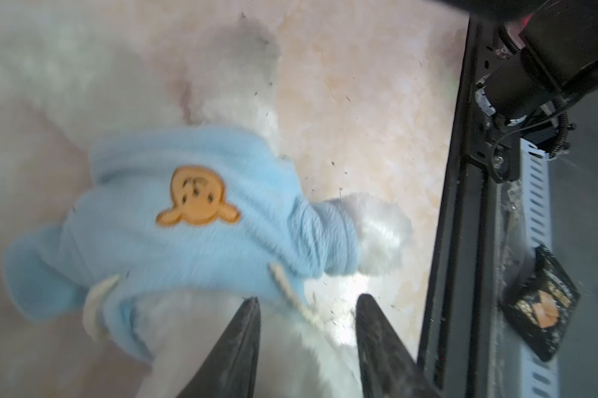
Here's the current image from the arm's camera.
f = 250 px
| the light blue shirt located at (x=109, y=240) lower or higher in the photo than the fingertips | higher |
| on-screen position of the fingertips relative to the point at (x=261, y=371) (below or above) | above |
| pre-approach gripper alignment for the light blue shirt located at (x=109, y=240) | 9.4 centimeters left; 0.3 centimeters up |
